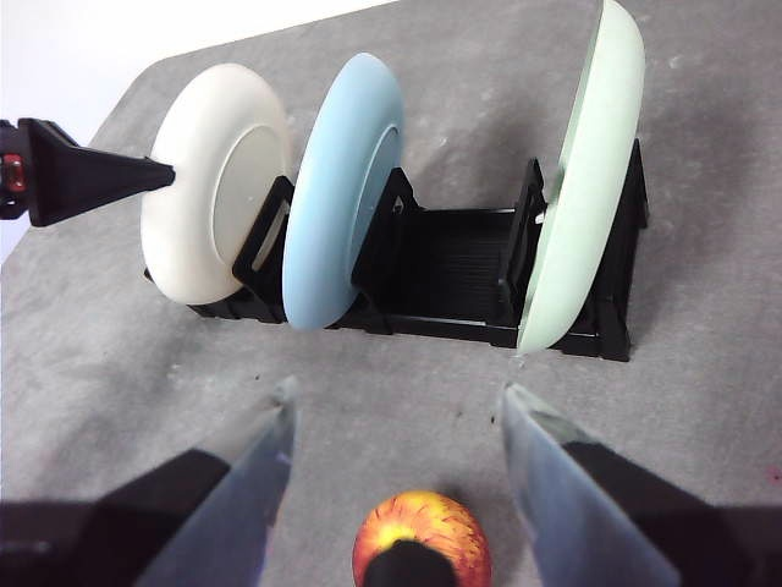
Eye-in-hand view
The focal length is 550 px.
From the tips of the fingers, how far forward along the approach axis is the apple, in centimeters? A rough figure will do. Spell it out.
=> Eleven centimetres.
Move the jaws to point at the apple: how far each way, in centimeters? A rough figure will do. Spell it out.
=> One centimetre right, fourteen centimetres down.
